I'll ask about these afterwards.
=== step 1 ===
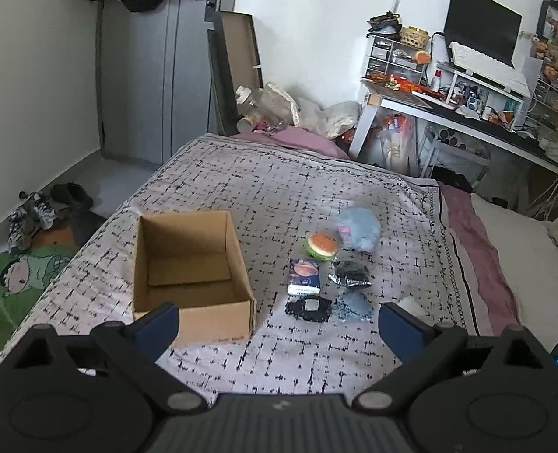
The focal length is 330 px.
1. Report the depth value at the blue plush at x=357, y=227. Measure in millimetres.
By my estimate, the blue plush at x=357, y=227 is 608 millimetres from the camera.
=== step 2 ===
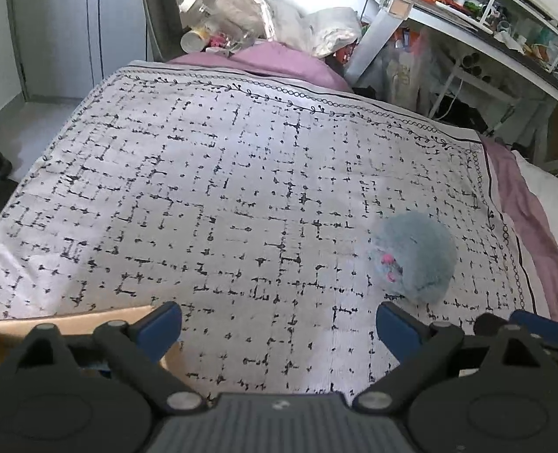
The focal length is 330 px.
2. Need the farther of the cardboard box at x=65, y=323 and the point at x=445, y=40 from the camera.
Of the cardboard box at x=65, y=323 and the point at x=445, y=40, the one sitting further away is the point at x=445, y=40.
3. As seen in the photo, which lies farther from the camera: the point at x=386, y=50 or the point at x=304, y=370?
Checking the point at x=386, y=50 against the point at x=304, y=370, the farther from the camera turns out to be the point at x=386, y=50.
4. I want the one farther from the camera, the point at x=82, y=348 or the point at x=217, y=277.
Checking the point at x=82, y=348 against the point at x=217, y=277, the farther from the camera turns out to be the point at x=217, y=277.
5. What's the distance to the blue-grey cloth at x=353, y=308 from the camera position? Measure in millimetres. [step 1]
The blue-grey cloth at x=353, y=308 is at a depth of 496 millimetres.
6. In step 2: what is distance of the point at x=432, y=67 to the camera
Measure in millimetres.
The image puts the point at x=432, y=67 at a depth of 886 millimetres.
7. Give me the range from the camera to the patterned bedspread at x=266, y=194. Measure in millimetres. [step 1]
The patterned bedspread at x=266, y=194 lies at roughly 775 millimetres from the camera.
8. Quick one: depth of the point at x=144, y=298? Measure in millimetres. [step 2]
The camera is separated from the point at x=144, y=298 by 296 millimetres.
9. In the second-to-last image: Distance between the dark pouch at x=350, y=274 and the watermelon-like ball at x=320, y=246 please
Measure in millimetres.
Straight-line distance, the dark pouch at x=350, y=274 to the watermelon-like ball at x=320, y=246: 90 millimetres.
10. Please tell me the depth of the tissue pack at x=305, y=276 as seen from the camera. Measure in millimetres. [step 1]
Along the camera's viewing axis, the tissue pack at x=305, y=276 is 534 millimetres out.
